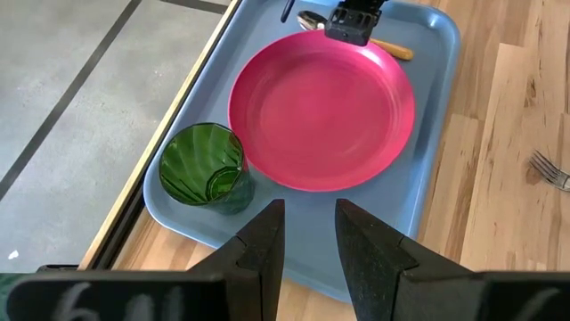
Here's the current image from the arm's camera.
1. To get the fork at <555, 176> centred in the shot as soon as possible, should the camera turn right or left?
Right.
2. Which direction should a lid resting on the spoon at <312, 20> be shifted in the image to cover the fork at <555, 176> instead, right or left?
Right.
